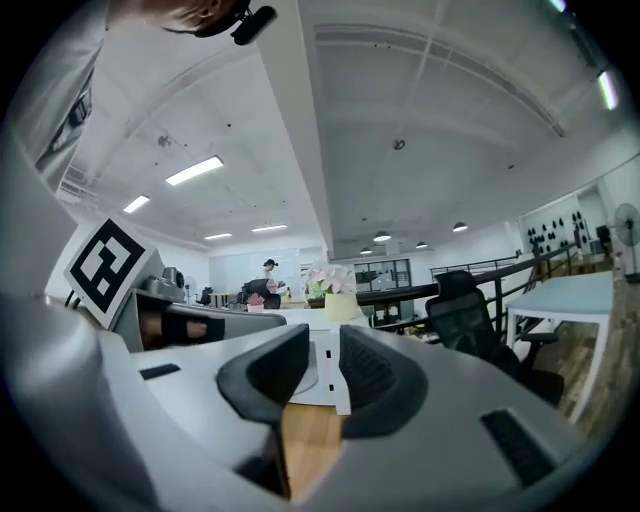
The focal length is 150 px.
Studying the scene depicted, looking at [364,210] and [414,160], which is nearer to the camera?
[414,160]

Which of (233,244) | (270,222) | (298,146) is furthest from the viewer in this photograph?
(233,244)

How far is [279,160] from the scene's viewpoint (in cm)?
243.1

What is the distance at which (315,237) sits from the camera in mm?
5452

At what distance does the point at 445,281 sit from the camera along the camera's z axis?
2.419ft

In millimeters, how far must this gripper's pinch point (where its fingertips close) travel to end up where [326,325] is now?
304

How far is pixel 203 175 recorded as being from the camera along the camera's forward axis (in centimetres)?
236.6

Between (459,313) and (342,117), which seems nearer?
(459,313)

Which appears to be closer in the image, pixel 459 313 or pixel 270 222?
pixel 459 313

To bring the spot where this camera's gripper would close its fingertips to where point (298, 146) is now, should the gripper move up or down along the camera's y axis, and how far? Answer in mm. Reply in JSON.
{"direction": "up", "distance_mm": 890}

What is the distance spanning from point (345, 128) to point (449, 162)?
81.46 inches

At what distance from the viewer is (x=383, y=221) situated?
4435 mm

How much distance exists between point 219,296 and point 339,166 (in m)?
5.573

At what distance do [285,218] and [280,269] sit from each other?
1824mm

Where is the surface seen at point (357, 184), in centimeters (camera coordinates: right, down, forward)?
(66.3, -134.8, 281.4)

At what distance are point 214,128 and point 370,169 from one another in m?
2.608

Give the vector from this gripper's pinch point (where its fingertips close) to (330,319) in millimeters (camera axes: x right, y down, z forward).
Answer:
(26, 140, 309)

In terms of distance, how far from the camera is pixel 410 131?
63.77 inches

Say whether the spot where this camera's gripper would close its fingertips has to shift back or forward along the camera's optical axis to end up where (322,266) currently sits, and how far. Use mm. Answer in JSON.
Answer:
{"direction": "forward", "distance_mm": 311}

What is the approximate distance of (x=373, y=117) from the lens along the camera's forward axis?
1483 mm

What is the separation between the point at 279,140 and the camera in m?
2.028

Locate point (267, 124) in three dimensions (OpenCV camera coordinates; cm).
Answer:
(-81.6, -185.5, 173.3)

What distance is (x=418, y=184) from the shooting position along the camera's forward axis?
2760mm

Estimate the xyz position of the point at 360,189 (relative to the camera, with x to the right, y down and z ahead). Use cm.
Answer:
(75.6, -130.7, 295.9)

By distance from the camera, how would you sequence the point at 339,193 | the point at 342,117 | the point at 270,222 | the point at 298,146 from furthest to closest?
the point at 270,222 > the point at 339,193 > the point at 342,117 > the point at 298,146

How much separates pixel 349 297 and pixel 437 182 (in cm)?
363.1

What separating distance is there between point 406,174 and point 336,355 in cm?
317.9
